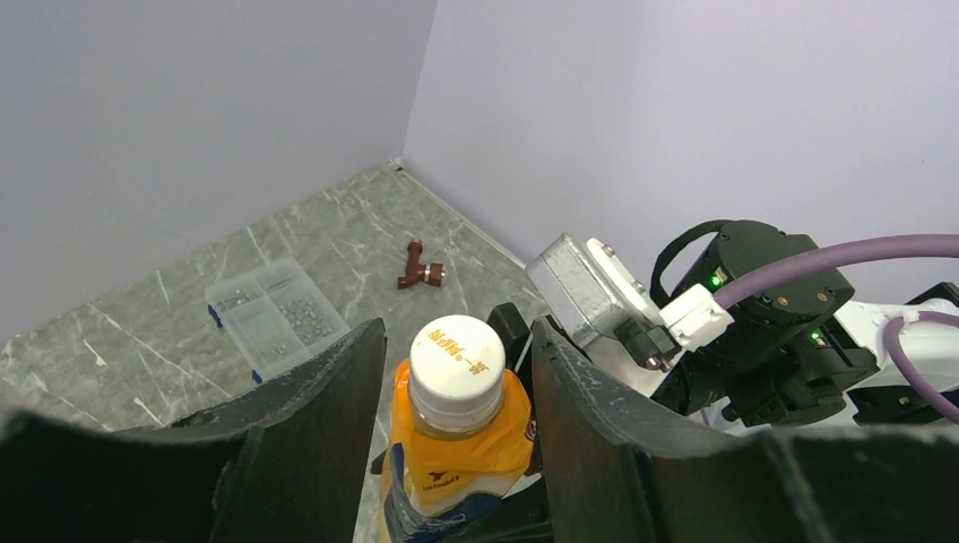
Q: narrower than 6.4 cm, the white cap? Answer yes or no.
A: yes
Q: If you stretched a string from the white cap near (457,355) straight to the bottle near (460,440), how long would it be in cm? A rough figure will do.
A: 3
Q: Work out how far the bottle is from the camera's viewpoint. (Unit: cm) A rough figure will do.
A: 16
